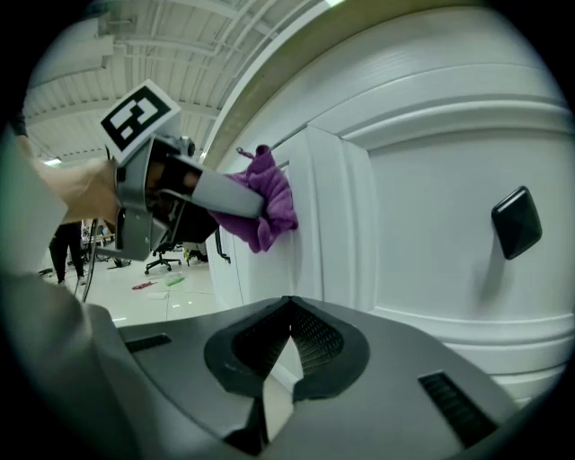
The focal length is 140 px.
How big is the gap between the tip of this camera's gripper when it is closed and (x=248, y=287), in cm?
19.6

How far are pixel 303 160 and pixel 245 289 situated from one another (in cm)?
28.3

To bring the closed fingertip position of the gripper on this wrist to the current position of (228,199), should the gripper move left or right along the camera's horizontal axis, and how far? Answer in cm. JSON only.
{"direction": "left", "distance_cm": 4.8}

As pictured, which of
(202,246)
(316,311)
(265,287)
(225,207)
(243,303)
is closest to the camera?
(316,311)

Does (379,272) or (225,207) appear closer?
(379,272)

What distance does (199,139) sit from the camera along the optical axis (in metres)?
2.727

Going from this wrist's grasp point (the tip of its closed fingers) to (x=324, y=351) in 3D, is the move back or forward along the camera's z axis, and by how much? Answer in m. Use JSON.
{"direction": "back", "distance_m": 0.044}

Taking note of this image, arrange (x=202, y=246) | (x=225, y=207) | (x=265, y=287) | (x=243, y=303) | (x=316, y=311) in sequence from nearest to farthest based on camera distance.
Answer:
(x=316, y=311) → (x=225, y=207) → (x=265, y=287) → (x=243, y=303) → (x=202, y=246)

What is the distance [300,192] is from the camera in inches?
5.25

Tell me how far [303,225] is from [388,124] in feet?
0.363

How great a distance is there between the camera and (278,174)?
0.425 ft

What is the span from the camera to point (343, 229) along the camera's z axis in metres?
0.104

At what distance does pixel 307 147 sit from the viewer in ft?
0.396

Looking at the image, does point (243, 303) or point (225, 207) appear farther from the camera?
point (243, 303)

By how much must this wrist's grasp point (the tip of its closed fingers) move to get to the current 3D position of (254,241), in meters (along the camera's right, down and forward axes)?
(-0.031, -0.042, 0.036)

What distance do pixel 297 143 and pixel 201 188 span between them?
104 mm

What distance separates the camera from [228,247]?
0.326m

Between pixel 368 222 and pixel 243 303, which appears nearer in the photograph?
pixel 368 222

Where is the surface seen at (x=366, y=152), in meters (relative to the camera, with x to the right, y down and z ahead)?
(0.057, -0.059, 0.085)

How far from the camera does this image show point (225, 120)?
7.63 inches

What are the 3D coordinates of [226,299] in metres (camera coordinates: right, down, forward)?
(-0.223, 0.243, 0.427)

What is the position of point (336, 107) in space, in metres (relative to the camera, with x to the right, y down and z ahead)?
(0.041, -0.108, 0.091)

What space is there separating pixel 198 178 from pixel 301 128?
0.376 ft

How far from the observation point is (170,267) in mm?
1753

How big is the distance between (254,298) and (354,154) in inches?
11.16

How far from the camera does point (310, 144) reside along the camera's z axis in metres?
0.117

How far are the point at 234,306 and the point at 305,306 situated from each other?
0.379 m
